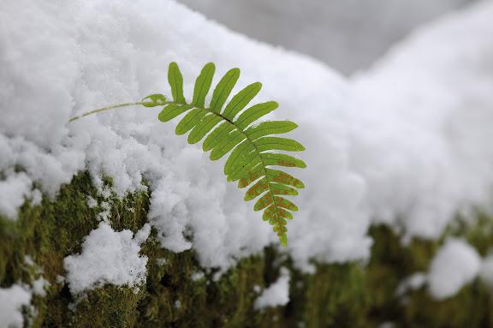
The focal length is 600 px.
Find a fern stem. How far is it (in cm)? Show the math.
Pixel: (104, 110)
Edge pixels: (68, 120), (140, 101)
Apparent span = √((140 - 68)² + (120 - 101)²) = 74 px
Real span ≈ 5.5 cm
Distance = focal length × real span / apparent span = 600 × 5.5 / 74 = 44.6 cm
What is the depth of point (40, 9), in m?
0.455
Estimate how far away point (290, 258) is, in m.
0.650
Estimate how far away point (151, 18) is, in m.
0.542
